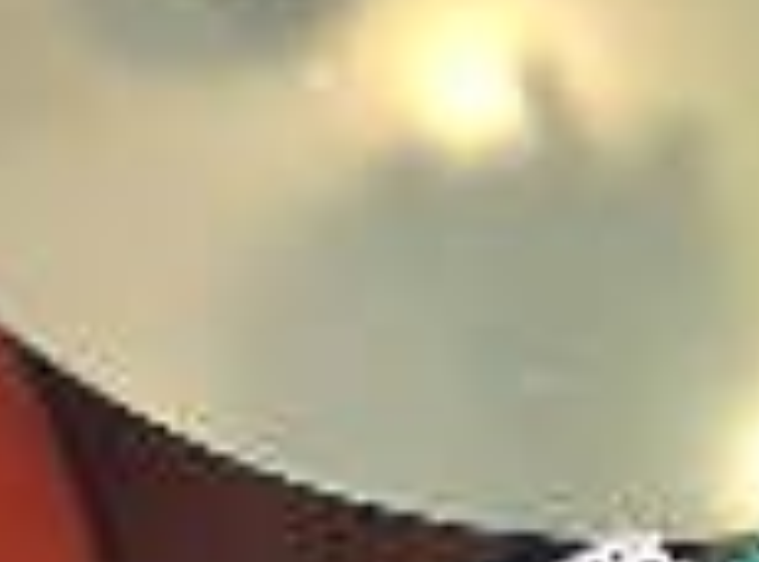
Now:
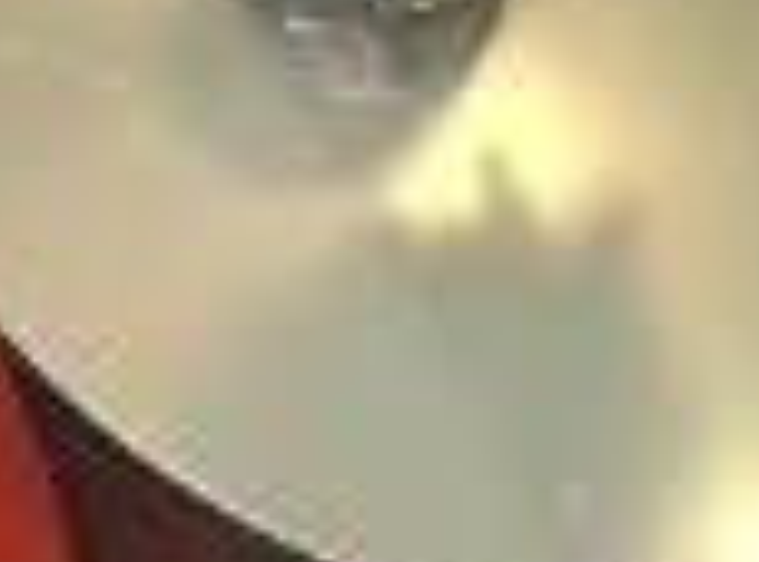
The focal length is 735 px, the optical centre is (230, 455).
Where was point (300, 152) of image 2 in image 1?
[217, 41]
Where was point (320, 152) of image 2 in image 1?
[237, 39]
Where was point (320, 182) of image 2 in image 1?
[240, 70]
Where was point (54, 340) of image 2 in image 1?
out of view
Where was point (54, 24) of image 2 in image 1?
out of view
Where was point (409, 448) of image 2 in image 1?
[359, 347]
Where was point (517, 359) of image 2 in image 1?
[469, 241]
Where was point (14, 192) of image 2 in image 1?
out of view
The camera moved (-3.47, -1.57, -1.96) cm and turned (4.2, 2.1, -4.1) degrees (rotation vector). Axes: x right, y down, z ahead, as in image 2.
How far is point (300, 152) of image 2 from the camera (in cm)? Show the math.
Same point in image 1: (217, 41)
Lens distortion: too large to triangulate
Depth by eye ~ 30.6 cm
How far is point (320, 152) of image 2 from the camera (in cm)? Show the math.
Same point in image 1: (237, 39)
Lens distortion: too large to triangulate
Depth by eye ~ 30.4 cm
